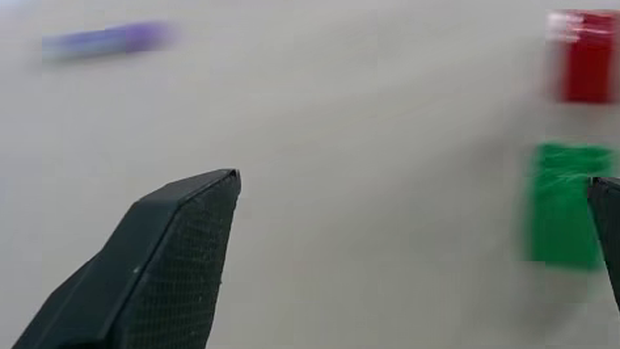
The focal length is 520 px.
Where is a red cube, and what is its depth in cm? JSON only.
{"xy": [589, 37], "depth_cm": 28.0}
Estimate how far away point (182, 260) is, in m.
0.073
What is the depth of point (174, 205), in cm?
7.5
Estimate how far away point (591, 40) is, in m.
0.279
